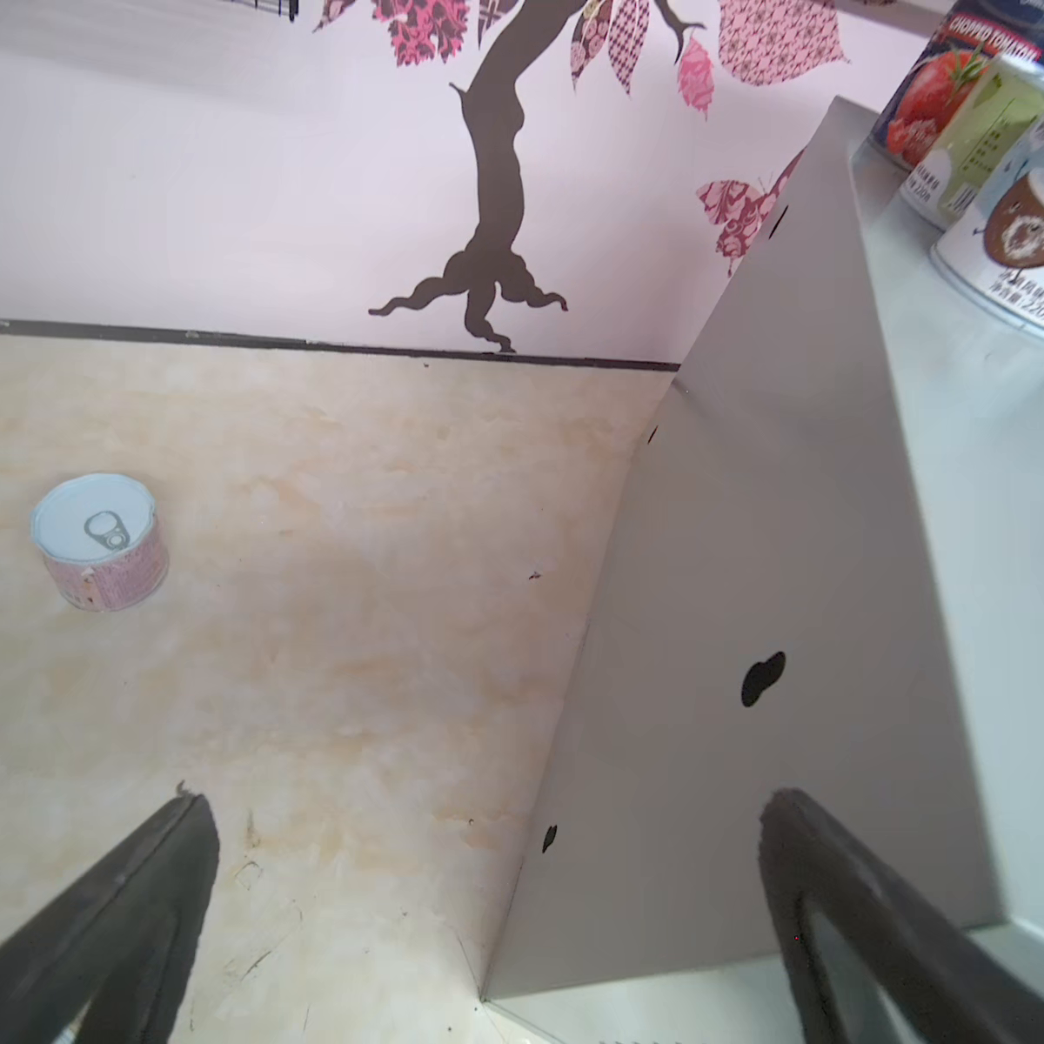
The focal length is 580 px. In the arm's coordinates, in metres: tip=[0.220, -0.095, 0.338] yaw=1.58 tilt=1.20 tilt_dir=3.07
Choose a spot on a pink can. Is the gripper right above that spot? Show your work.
Pink can: pixel (100, 542)
Where the gripper would land: (358, 994)
Error right in the picture ≈ -0.207 m
Error up in the picture ≈ 0.221 m
Picture right, in the arm's axes = (cos(yaw), sin(yaw)) = (cos(1.58), sin(1.58)) = (-0.009, 1.000)
Picture up, in the arm's axes = (-sin(yaw), cos(yaw)) = (-1.000, -0.009)
Move = error right · picture right + error up · picture up = -0.207 · (-0.009, 1.000) + 0.221 · (-1.000, -0.009) = (-0.219, -0.209) m
Goal = tip + move = (0.220, -0.095) + (-0.219, -0.209) = (0.001, -0.304) m
Distance to move = √((-0.219)² + (-0.209)²) = 0.303 m
Lined up (within 0.02 m)? 0.303 ≥ 0.02, so no
